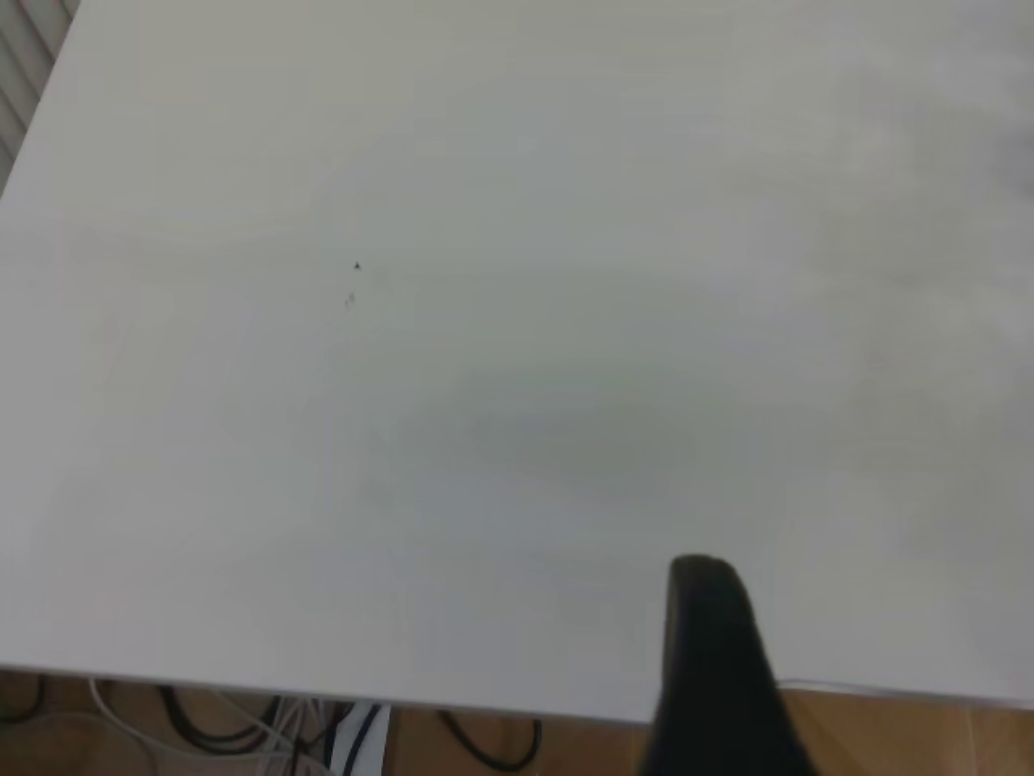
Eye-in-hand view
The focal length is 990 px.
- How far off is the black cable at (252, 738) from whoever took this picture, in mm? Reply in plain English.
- The black cable at (252, 738) has a depth from the camera of 1486mm.
